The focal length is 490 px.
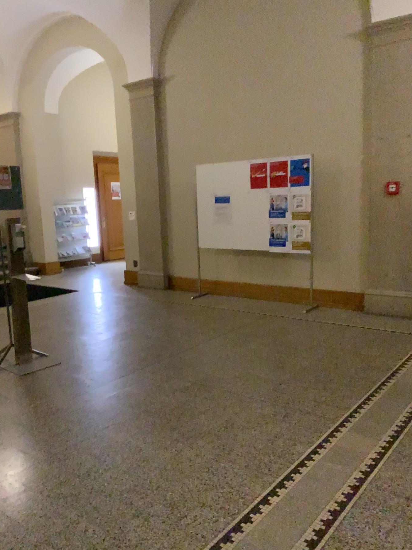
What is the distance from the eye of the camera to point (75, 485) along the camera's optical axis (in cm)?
253

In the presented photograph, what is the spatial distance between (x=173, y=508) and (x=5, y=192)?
11.0ft

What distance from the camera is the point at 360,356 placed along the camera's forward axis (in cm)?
429

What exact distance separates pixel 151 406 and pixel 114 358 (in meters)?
1.15

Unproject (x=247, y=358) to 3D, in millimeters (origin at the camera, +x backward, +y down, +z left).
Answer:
(-4391, 751, -375)

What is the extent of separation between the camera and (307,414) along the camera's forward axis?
10.7 ft

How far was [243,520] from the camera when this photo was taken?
223 centimetres

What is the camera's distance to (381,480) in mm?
2478

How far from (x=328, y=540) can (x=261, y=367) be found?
210 cm

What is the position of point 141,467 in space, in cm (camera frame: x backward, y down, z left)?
(-269, 105, 35)

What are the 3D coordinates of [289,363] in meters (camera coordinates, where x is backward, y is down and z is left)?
(-4.23, 0.76, -0.72)

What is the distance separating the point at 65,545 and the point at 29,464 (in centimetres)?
76

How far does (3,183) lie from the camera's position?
4491 mm

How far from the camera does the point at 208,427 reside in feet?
10.3

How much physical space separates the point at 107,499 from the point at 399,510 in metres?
1.38

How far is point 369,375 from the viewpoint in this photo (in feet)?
12.7

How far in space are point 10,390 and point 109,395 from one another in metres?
0.83

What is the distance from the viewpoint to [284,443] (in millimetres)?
2880
